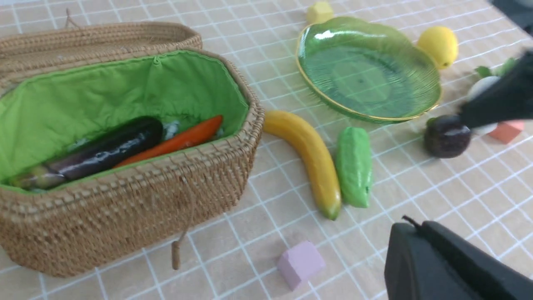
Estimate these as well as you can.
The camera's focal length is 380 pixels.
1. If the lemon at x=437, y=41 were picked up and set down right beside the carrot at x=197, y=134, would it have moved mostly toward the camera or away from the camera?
toward the camera
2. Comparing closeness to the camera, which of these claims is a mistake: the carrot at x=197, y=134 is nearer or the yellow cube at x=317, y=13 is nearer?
the yellow cube is nearer
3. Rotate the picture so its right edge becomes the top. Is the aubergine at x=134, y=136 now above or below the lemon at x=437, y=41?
below
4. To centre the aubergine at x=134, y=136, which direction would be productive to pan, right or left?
left
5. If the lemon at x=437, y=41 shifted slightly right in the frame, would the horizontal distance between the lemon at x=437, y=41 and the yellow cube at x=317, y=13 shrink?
no
